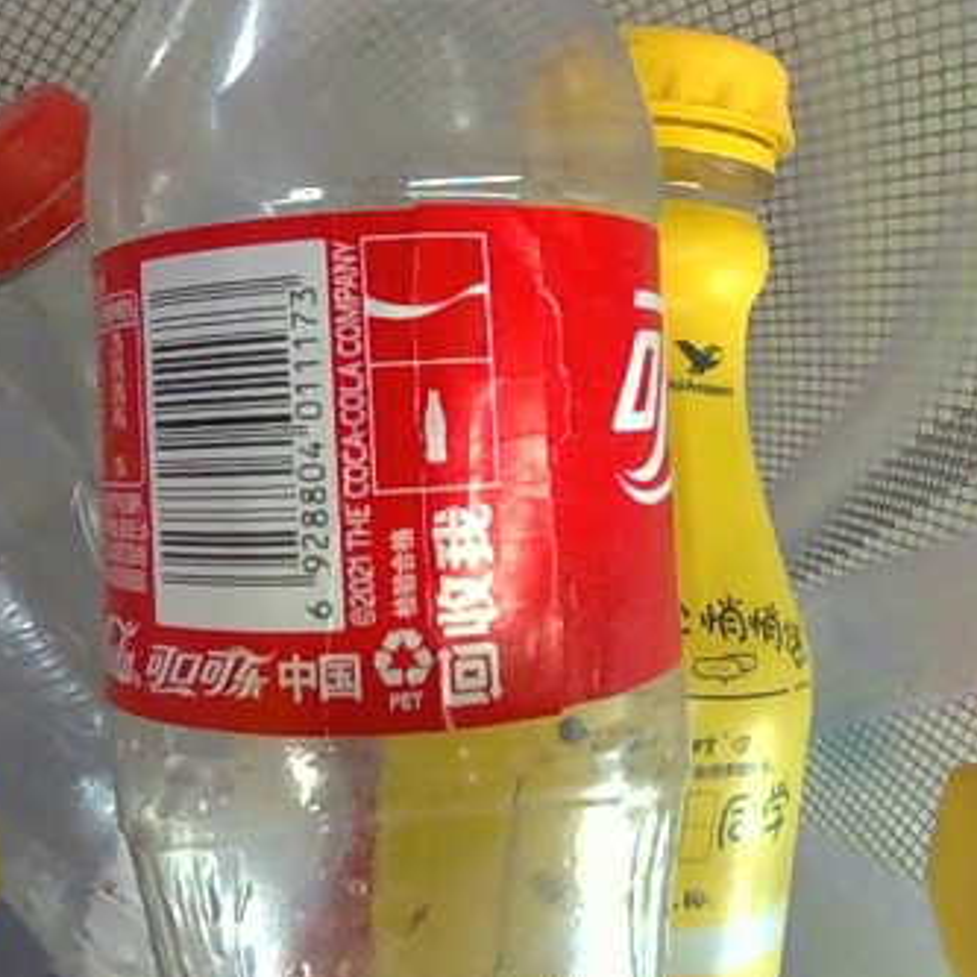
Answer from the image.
Question: In a horizontally flipped copy of this image, which side of the close bottle at (391, 872) would the yellow bottle at (717, 92) be on, left or right? Return JSON.
Answer: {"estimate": "left"}

Question: If this photo were flipped left-to-right, would the close bottle at (391, 872) appear to the right or left of the yellow bottle at (717, 92)? Return JSON.
Answer: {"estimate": "right"}

Question: If the camera's far clipping plane were pulled steadily inward, which of the close bottle at (391, 872) or the yellow bottle at (717, 92) would get clipped first? Return JSON.
Answer: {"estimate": "the yellow bottle"}

